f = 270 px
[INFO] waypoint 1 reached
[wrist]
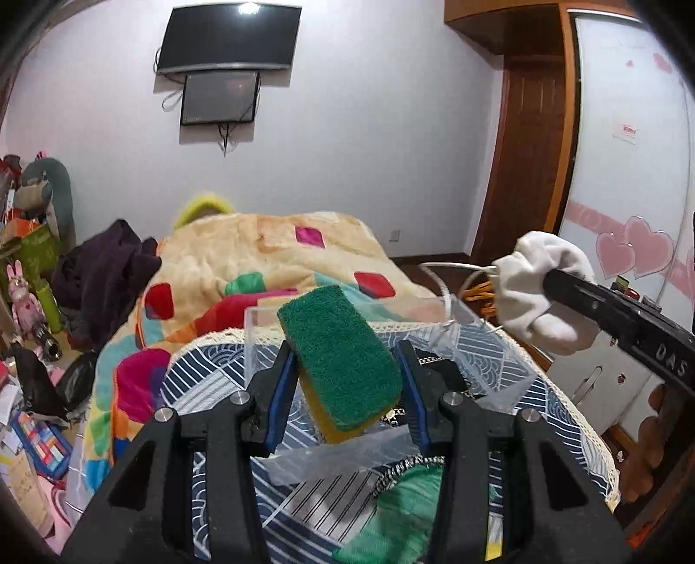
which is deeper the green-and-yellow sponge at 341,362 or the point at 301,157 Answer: The point at 301,157
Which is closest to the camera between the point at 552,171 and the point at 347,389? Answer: The point at 347,389
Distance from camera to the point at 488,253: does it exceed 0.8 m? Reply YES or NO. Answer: YES
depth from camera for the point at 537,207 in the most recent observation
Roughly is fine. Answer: 1.6 m
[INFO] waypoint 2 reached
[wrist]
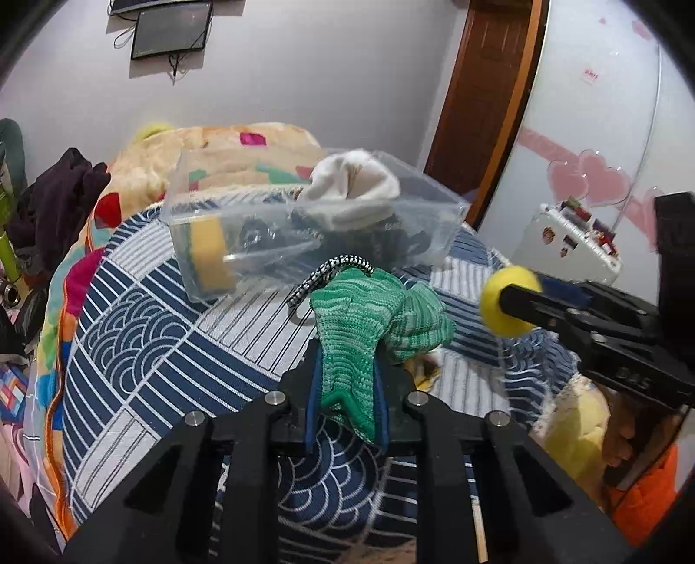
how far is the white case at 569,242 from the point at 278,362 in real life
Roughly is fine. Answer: 0.9 m
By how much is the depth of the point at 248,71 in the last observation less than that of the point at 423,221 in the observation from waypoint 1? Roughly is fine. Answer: 0.9 m
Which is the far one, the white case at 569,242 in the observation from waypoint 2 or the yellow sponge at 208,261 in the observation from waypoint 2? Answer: The white case
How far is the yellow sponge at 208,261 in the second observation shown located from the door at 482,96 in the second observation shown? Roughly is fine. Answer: 2.2 m
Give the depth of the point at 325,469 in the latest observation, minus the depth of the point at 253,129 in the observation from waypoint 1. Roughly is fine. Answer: -1.1 m
